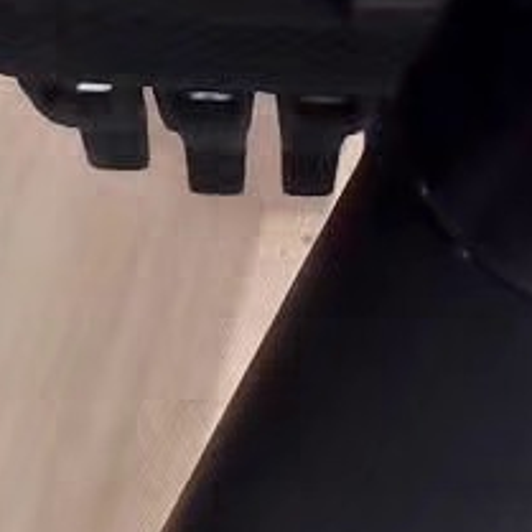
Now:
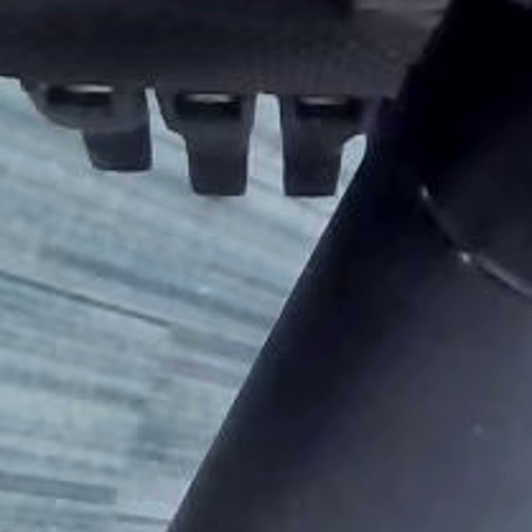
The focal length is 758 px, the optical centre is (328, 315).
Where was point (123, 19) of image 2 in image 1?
on the gripper
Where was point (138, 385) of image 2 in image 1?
out of view
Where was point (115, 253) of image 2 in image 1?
out of view
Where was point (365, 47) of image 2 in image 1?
on the gripper
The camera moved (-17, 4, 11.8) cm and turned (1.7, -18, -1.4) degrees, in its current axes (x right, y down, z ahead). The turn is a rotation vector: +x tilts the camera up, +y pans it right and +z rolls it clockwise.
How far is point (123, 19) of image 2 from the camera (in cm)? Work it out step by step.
Match in image 1: it moves with the camera, so can't triangulate
Depth ≈ 6.3 cm
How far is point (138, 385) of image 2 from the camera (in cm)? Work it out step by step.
Match in image 1: out of view, so can't triangulate
Depth ≈ 54.6 cm
